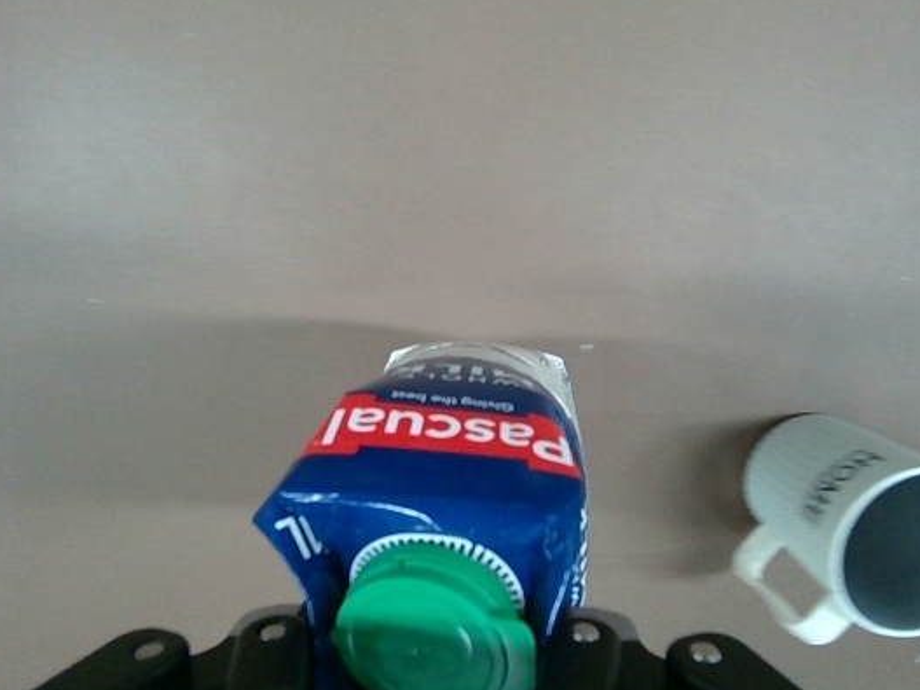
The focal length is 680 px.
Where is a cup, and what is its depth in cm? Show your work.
Location: (903, 533)
Edge pixels: (823, 643), (905, 446)
Size in the image = √((905 - 823)² + (643 - 446)²) = 213 px
Actual size ≈ 10.0 cm
Depth = focal length · actual size / size in the image = 680 · 10.0 / 213 = 31.9 cm
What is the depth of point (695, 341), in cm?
37.2
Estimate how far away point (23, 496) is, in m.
0.360
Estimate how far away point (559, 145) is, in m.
0.349
